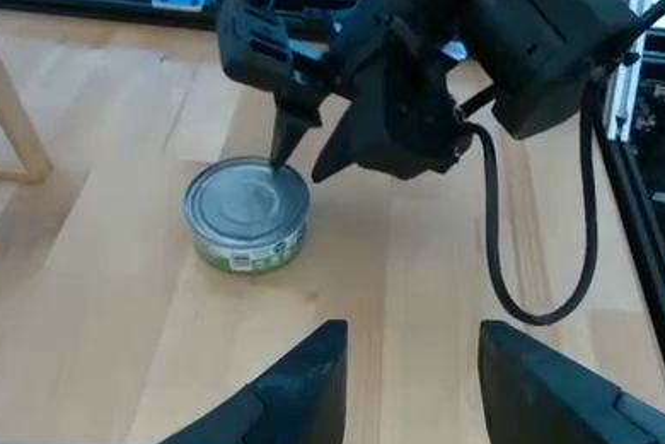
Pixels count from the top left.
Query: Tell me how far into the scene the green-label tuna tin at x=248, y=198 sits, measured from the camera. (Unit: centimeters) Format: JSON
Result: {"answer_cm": 38.0}
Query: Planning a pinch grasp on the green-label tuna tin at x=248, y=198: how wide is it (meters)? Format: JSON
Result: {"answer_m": 0.078}
